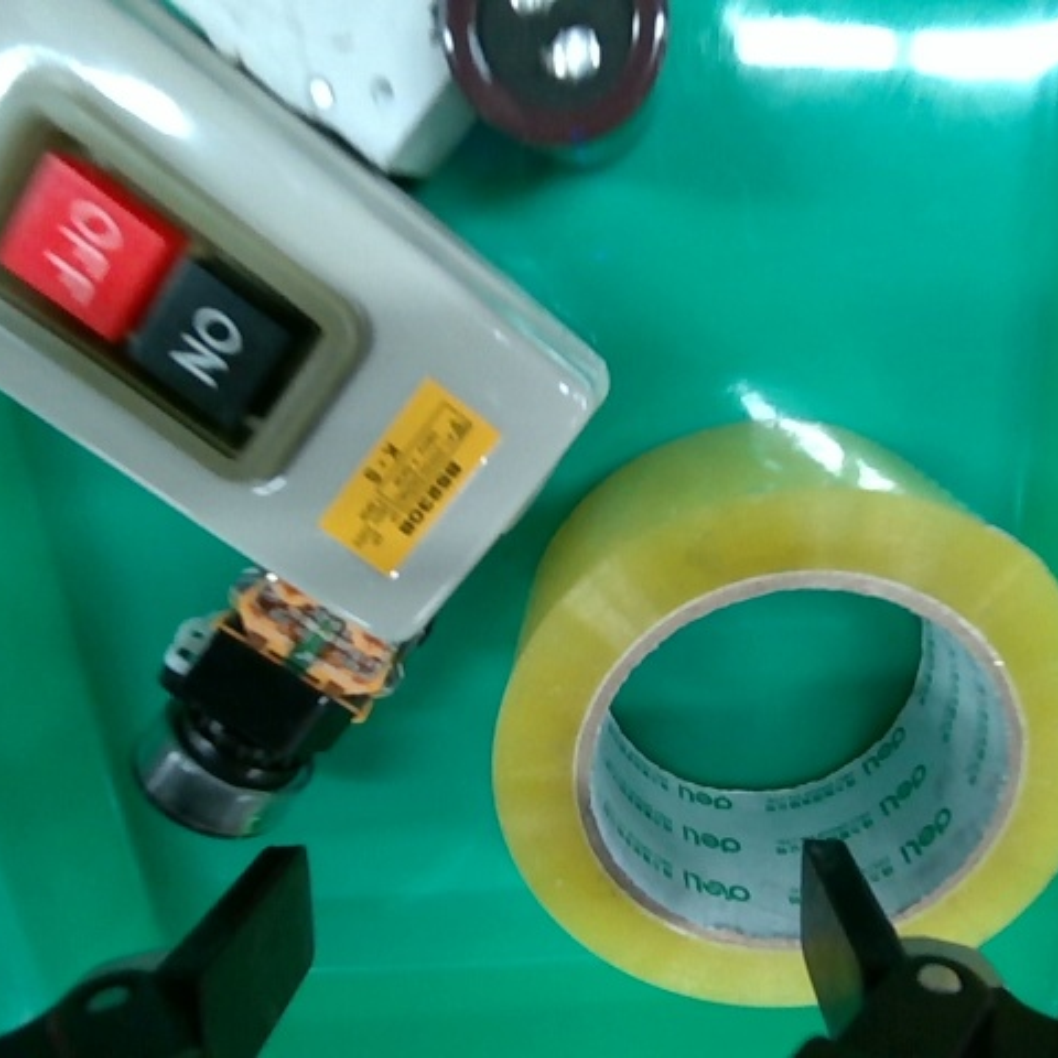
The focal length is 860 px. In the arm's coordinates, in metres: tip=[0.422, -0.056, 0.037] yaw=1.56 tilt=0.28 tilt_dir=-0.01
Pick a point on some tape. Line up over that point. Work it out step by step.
Tape: at (666, 871)
Where the gripper would land: (559, 861)
Error right in the picture ~ 0.021 m
Error up in the picture ~ -0.011 m
Picture right, in the arm's axes = (cos(yaw), sin(yaw)) = (cos(1.56), sin(1.56)) = (0.011, 1.000)
Picture up, in the arm's axes = (-sin(yaw), cos(yaw)) = (-1.000, 0.011)
Move = error right * picture right + error up * picture up = 0.021 * (0.011, 1.000) + (-0.011) * (-1.000, 0.011) = (0.011, 0.021) m
New position = tip + move = (0.422, -0.056) + (0.011, 0.021) = (0.433, -0.035) m
Distance to move = sqrt(0.011**2 + 0.021**2) = 0.024 m
Lined up before the move (within 0.02 m)? 0.024 >= 0.02, so no
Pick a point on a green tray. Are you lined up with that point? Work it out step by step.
Green tray: at (970, 243)
Where the gripper would land: (559, 861)
Error right in the picture ~ 0.082 m
Error up in the picture ~ 0.110 m
Picture right, in the arm's axes = (cos(yaw), sin(yaw)) = (cos(1.56), sin(1.56)) = (0.011, 1.000)
Picture up, in the arm's axes = (-sin(yaw), cos(yaw)) = (-1.000, 0.011)
Move = error right * picture right + error up * picture up = 0.082 * (0.011, 1.000) + 0.110 * (-1.000, 0.011) = (-0.109, 0.083) m
New position = tip + move = (0.422, -0.056) + (-0.109, 0.083) = (0.313, 0.027) m
Distance to move = sqrt((-0.109)**2 + 0.083**2) = 0.137 m
Lined up (within 0.02 m)? 0.137 >= 0.02, so no
